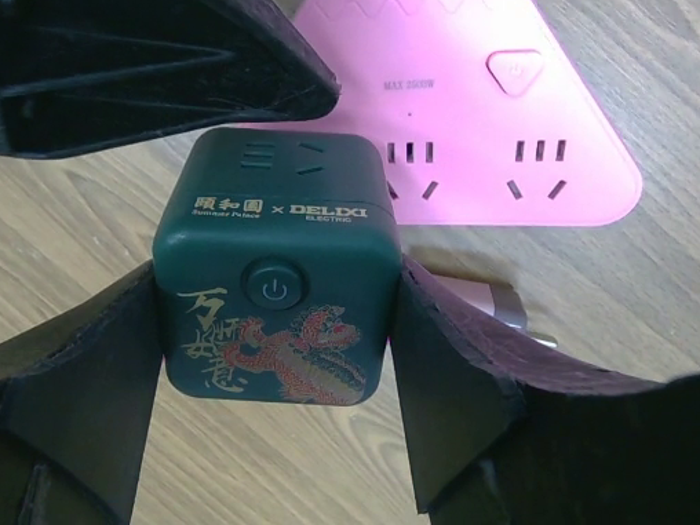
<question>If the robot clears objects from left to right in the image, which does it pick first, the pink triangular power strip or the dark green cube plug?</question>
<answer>The dark green cube plug</answer>
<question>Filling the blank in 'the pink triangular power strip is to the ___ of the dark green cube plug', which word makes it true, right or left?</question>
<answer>Right</answer>
